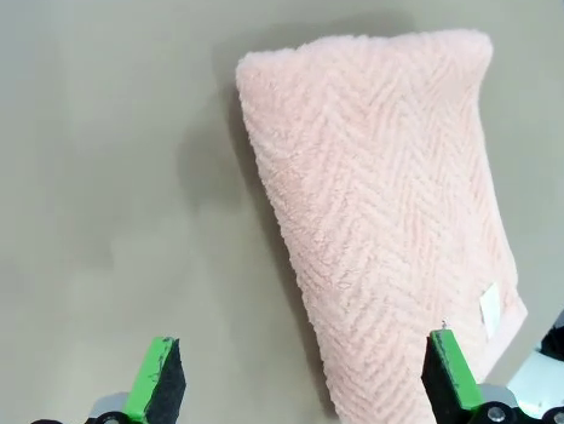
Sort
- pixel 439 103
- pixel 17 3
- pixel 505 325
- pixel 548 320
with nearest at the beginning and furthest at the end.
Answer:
pixel 17 3, pixel 439 103, pixel 505 325, pixel 548 320

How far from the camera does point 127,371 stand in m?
0.210

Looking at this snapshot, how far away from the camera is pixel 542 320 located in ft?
1.642

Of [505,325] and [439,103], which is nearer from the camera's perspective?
[439,103]

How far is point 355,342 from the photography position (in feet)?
0.743

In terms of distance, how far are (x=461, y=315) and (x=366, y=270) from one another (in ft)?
0.328

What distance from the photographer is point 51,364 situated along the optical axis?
187mm

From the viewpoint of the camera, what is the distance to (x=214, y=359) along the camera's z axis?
239mm

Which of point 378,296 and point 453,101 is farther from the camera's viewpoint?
point 453,101

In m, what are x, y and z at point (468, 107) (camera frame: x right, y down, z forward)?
(0.130, -0.074, 0.284)

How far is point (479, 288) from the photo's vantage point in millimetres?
288

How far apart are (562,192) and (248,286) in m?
0.500

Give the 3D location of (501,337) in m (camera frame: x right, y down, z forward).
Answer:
(0.170, 0.097, 0.303)

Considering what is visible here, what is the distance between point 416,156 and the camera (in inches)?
9.74

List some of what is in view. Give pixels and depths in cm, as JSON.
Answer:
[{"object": "small white tag", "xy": [491, 307], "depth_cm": 29.6}]

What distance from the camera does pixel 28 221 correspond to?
0.183 metres

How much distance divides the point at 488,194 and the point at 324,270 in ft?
0.541

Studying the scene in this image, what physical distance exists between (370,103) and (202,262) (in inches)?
4.87
